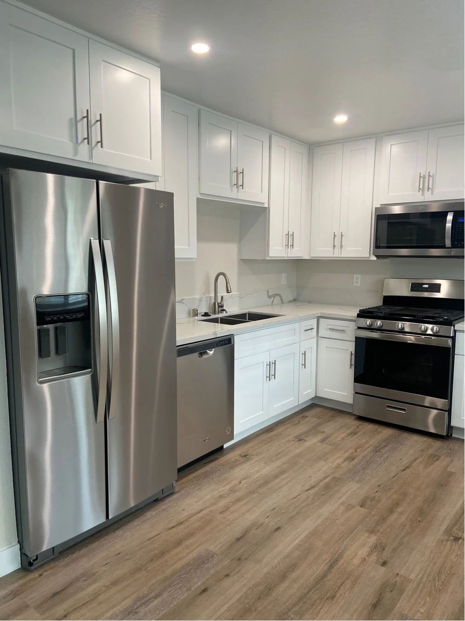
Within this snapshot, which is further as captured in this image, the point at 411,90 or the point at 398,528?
the point at 411,90

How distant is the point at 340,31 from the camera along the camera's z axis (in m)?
2.10

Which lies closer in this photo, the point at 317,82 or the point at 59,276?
the point at 59,276

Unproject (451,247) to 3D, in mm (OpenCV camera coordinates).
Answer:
(1726, -495, 3523)

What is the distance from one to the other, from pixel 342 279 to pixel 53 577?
356 centimetres

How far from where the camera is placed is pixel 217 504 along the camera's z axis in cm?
255

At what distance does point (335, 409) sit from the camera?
4.14 m

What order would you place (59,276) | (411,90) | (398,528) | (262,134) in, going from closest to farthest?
(59,276)
(398,528)
(411,90)
(262,134)

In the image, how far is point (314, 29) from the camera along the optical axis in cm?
208

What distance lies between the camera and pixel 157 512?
8.10 feet

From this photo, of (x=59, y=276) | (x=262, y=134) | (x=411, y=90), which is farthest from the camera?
(x=262, y=134)

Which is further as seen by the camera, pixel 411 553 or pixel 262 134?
pixel 262 134

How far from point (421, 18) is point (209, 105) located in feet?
5.02

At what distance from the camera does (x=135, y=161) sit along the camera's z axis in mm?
2418

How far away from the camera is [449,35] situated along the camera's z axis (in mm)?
2133

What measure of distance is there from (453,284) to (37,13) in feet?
11.5

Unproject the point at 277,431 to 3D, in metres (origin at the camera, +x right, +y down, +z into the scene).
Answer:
(0.36, 0.97, 3.60)

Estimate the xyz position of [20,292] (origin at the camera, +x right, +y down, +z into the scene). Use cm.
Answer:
(-86, -7, 182)

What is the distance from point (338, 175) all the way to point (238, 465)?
108 inches

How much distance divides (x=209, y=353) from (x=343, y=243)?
198 centimetres

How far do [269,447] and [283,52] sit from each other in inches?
100

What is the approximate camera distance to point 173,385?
8.30 feet

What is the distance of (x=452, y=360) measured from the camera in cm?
338
